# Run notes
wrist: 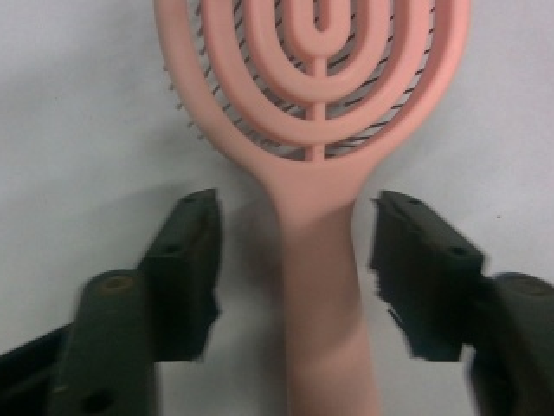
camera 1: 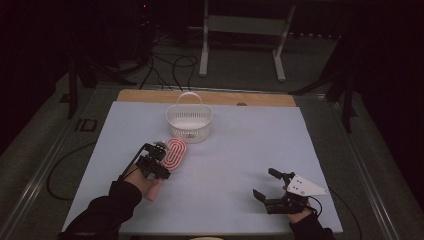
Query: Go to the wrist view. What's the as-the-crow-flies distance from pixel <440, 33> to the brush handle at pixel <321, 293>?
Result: Taking depth into account, pixel <440, 33> and the brush handle at pixel <321, 293> are 6.4 centimetres apart.
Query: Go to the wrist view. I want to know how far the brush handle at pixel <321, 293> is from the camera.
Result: Relative to the camera, the brush handle at pixel <321, 293> sits at a depth of 9.4 centimetres.
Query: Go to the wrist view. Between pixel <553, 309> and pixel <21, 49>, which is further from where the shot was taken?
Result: For pixel <21, 49> versus pixel <553, 309>, the deeper object is pixel <21, 49>.
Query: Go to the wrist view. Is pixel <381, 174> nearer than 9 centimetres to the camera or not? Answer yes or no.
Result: No.
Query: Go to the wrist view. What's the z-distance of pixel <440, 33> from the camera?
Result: Pixel <440, 33> has a depth from the camera of 8.0 centimetres.
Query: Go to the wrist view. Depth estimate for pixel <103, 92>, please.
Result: Along the camera's viewing axis, pixel <103, 92> is 11.6 centimetres out.
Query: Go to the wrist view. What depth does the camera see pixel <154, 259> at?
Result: The distance between the lens and pixel <154, 259> is 6.9 centimetres.
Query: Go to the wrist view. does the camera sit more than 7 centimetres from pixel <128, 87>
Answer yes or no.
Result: Yes.
